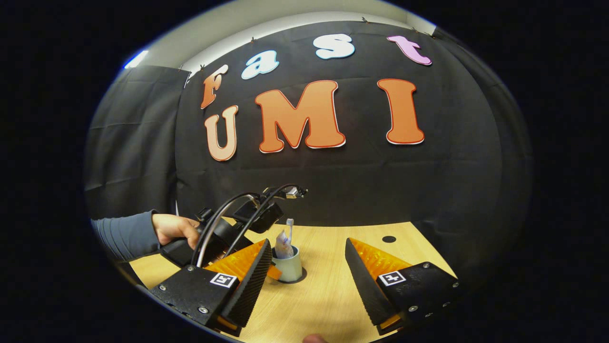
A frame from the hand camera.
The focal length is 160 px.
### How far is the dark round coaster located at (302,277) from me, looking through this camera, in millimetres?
327

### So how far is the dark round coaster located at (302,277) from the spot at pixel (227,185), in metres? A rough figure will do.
0.66

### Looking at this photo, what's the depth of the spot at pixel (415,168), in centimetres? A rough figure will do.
47

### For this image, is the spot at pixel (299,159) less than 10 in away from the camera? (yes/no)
No

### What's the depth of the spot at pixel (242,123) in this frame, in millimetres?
647

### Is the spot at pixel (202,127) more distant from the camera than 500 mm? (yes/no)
Yes

